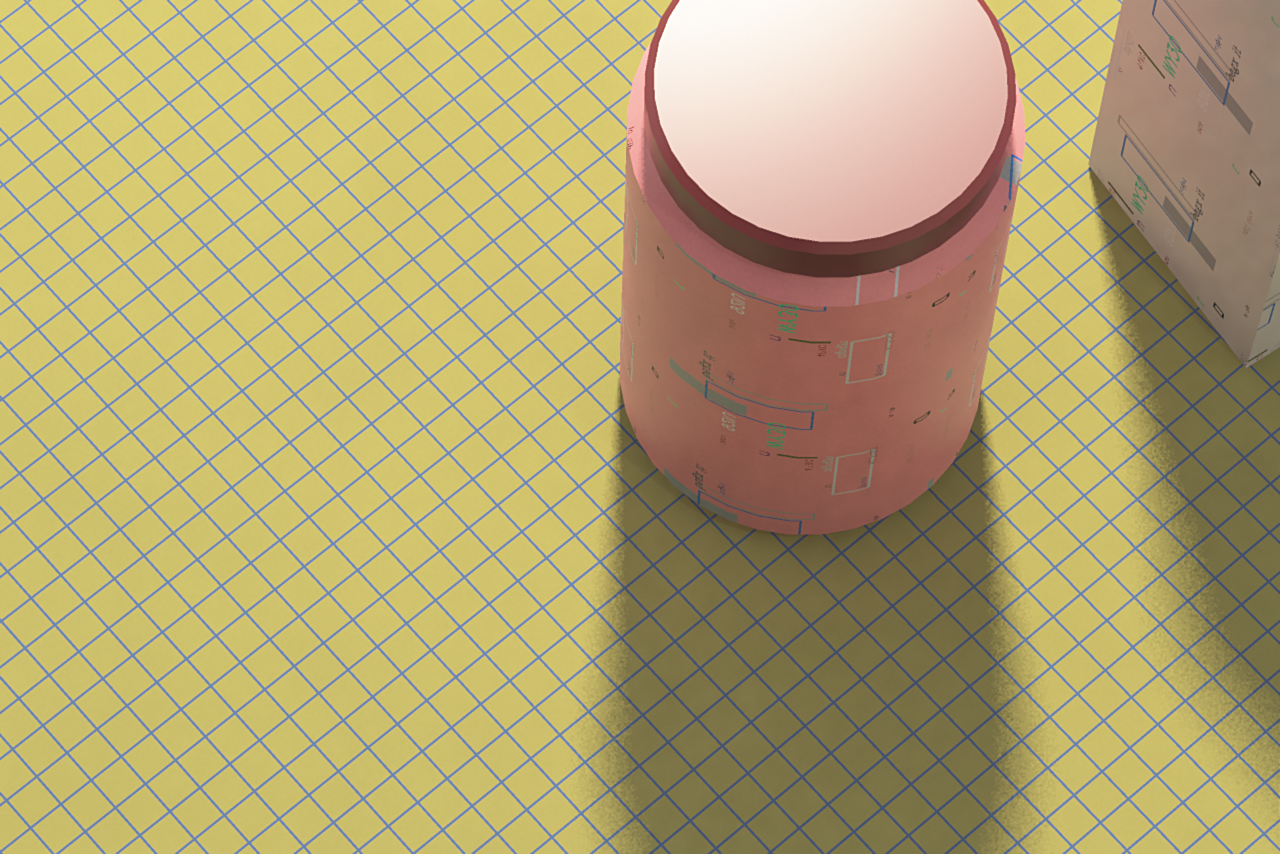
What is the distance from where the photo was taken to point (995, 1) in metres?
1.273

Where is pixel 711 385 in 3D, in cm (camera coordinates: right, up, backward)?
(1.6, 0.9, -114.9)

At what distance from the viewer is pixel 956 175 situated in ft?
3.566

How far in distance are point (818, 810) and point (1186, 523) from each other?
0.112 m

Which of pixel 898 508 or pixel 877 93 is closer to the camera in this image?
pixel 877 93

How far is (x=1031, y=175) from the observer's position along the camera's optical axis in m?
1.254

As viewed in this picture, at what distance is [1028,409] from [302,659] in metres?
0.181

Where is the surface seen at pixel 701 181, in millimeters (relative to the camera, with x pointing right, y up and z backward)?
(13, 51, -1085)

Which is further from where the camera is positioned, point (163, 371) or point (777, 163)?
point (163, 371)

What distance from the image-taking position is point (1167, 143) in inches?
47.33

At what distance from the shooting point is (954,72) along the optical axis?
109.7 cm

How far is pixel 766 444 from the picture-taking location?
1.165 metres

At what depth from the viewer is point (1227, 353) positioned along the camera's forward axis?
1236 mm

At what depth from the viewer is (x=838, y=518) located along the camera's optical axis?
3.944ft

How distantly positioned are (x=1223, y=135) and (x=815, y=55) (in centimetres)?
11.9

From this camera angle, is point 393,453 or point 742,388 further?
point 393,453

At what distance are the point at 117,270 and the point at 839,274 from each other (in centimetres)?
22.3
